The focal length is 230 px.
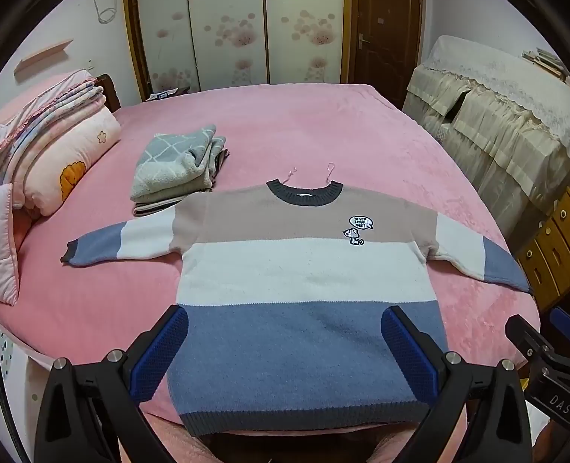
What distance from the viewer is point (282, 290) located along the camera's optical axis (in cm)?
35.5

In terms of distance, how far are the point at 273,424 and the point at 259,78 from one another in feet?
7.907

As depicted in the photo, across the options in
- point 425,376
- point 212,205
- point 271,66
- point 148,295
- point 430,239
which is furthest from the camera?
point 271,66

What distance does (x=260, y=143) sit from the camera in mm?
707

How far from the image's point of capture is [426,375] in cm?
6.0

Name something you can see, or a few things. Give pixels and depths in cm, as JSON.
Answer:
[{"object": "small striped sweater", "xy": [302, 273], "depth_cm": 37.5}, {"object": "pink bed", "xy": [321, 139], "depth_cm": 71.3}]

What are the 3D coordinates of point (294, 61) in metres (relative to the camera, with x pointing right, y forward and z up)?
(0.095, 1.732, 1.604)

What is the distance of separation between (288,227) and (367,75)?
9.393 ft

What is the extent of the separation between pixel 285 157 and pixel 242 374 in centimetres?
55.3

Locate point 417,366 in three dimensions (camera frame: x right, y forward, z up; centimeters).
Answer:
(5.3, 6.8, -5.2)

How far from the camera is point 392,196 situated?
19.47 inches

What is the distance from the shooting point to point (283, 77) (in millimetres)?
1865

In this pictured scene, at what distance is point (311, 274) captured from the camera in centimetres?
37.4

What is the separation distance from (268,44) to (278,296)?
87.62 inches

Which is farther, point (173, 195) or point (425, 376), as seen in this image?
point (173, 195)

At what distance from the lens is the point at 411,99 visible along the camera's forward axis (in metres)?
1.545

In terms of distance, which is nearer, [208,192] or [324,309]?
[324,309]

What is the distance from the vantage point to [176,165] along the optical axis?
492 mm
